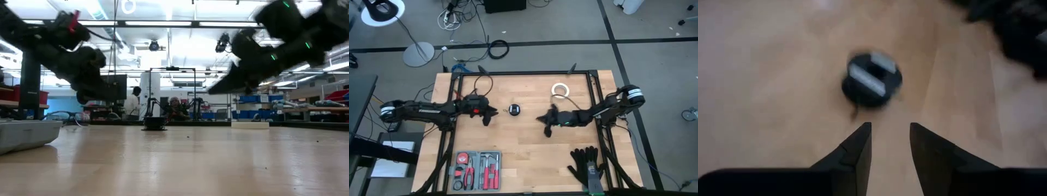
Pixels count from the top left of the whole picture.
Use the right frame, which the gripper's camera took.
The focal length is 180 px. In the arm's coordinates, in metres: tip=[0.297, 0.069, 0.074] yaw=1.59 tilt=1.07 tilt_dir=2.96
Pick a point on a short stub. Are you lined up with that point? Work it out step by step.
Short stub: at (853, 113)
Where the gripper would land if lowered vertically: (857, 167)
Offset right in the image ≈ -0.009 m
Offset up in the image ≈ 0.058 m
Image right, in the arm's axes = (cos(yaw), sin(yaw)) = (cos(1.59), sin(1.59)) = (-0.019, 1.000)
Image up, in the arm's axes = (-sin(yaw), cos(yaw)) = (-1.000, -0.019)
Move = offset right × image right + offset up × image up = -0.009 × (-0.019, 1.000) + 0.058 × (-1.000, -0.019) = (-0.058, -0.010) m
Target = tip + move = (0.297, 0.069) + (-0.058, -0.010) = (0.239, 0.059) m
Length of the move = √((-0.058)² + (-0.010)²) = 0.059 m
Lined up (within 0.02 m)? 0.059 ≥ 0.02, so no
